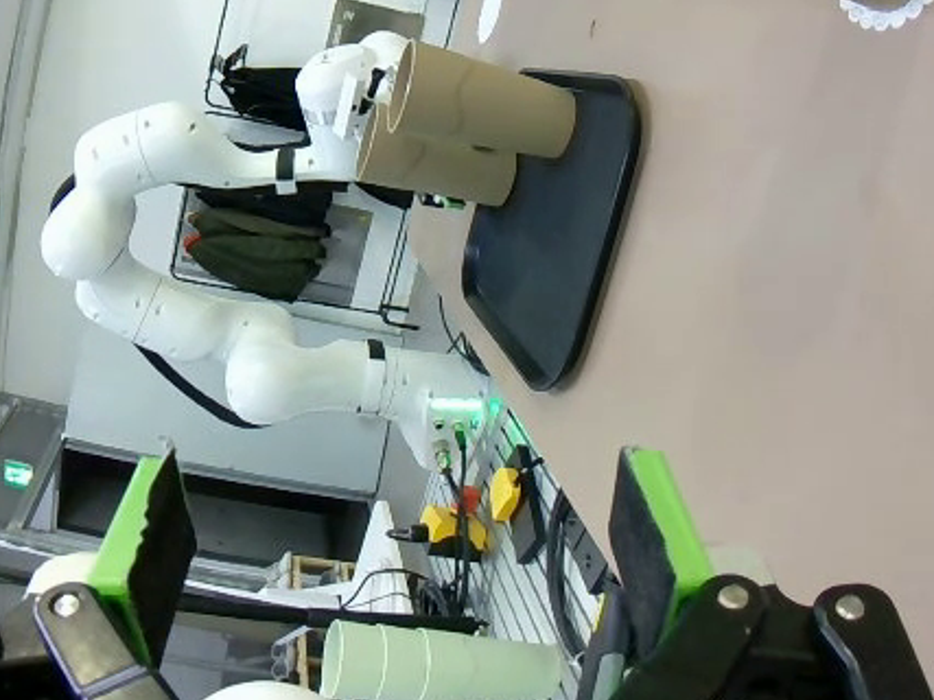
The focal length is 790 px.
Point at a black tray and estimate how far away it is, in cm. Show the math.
Location: (539, 250)
Endpoints: (507, 352), (593, 75)
Apparent size = √((593 − 507)² + (352 − 75)²) = 290 px
Real size ≈ 26.5 cm
Distance = focal length × real size ÷ apparent size = 790 × 26.5 ÷ 290 = 72.2 cm
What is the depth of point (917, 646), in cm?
23.5
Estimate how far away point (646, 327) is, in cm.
51.2
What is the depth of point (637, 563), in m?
0.108
